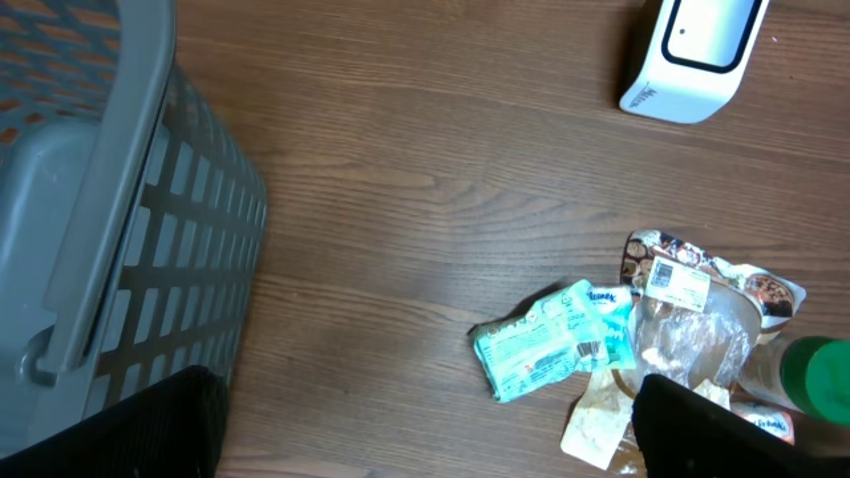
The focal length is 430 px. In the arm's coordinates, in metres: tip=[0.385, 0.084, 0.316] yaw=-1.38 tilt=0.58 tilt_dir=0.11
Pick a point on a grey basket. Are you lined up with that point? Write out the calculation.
Grey basket: pixel (84, 304)
Where the gripper would land: (409, 315)
Offset right in the image ≈ -0.111 m
Offset up in the image ≈ 0.017 m
Image right, in the arm's axes = (cos(yaw), sin(yaw)) = (cos(-1.38), sin(-1.38)) = (0.190, -0.982)
Image up, in the arm's axes = (-sin(yaw), cos(yaw)) = (0.982, 0.190)
Move = offset right · image right + offset up · image up = -0.111 · (0.190, -0.982) + 0.017 · (0.982, 0.190) = (-0.004, 0.112) m
New position = tip + move = (0.385, 0.084) + (-0.004, 0.112) = (0.381, 0.196) m
Distance to move = √((-0.004)² + 0.112²) = 0.112 m
Lined up (within 0.02 m)? 0.112 ≥ 0.02, so no
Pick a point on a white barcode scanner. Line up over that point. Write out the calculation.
White barcode scanner: pixel (695, 55)
Where the gripper would land: (409, 315)
Offset right in the image ≈ 0.249 m
Offset up in the image ≈ 0.231 m
Image right, in the arm's axes = (cos(yaw), sin(yaw)) = (cos(-1.38), sin(-1.38)) = (0.190, -0.982)
Image up, in the arm's axes = (-sin(yaw), cos(yaw)) = (0.982, 0.190)
Move = offset right · image right + offset up · image up = 0.249 · (0.190, -0.982) + 0.231 · (0.982, 0.190) = (0.274, -0.201) m
New position = tip + move = (0.385, 0.084) + (0.274, -0.201) = (0.659, -0.117) m
Distance to move = √(0.274² + (-0.201)²) = 0.340 m
Lined up before the move (within 0.02 m)? 0.340 ≥ 0.02, so no
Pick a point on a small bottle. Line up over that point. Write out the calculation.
Small bottle: pixel (794, 372)
Where the gripper would land: (409, 315)
Offset right in the image ≈ 0.317 m
Offset up in the image ≈ -0.042 m
Image right, in the arm's axes = (cos(yaw), sin(yaw)) = (cos(-1.38), sin(-1.38)) = (0.190, -0.982)
Image up, in the arm's axes = (-sin(yaw), cos(yaw)) = (0.982, 0.190)
Move = offset right · image right + offset up · image up = 0.317 · (0.190, -0.982) + (-0.042) · (0.982, 0.190) = (0.019, -0.319) m
New position = tip + move = (0.385, 0.084) + (0.019, -0.319) = (0.404, -0.235) m
Distance to move = √(0.019² + (-0.319)²) = 0.320 m
Lined up before the move (within 0.02 m)? 0.320 ≥ 0.02, so no
